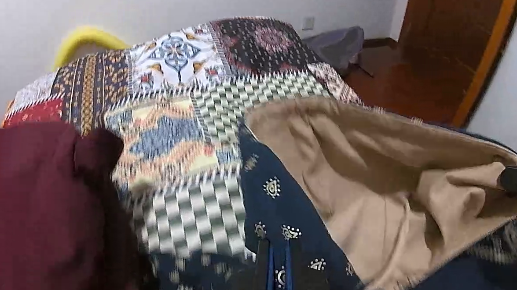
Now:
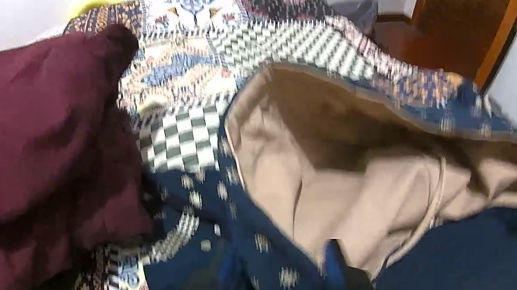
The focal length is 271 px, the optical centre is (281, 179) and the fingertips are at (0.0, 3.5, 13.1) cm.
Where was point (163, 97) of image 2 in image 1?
[152, 176]
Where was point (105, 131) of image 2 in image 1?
[105, 239]
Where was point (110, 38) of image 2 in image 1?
[98, 144]
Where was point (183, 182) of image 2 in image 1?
[175, 269]
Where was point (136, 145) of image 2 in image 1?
[131, 228]
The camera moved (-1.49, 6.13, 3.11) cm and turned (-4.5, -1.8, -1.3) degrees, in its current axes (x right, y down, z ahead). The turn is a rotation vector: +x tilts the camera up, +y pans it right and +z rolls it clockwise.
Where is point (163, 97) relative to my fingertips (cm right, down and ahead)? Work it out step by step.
In image 1: (152, 176)
Lens distortion: too large to triangulate
Depth ~ 27.8 cm
Right of the camera ~ -13.4 cm
Down from the camera ~ -9.4 cm
From the fingertips = (right, down, depth) - fingertips = (-13.4, -9.4, 27.8) - (0.0, 3.5, 13.1) = (-13.4, -12.9, 14.7) cm
Between the fingers? no
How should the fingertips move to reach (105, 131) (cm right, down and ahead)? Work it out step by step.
In image 1: (105, 239)
Lens distortion: too large to triangulate
Depth ~ 15.3 cm
Right of the camera ~ -11.9 cm
Down from the camera ~ -3.2 cm
From the fingertips = (right, down, depth) - fingertips = (-11.9, -3.2, 15.3) - (0.0, 3.5, 13.1) = (-11.9, -6.7, 2.2) cm
Between the fingers? no
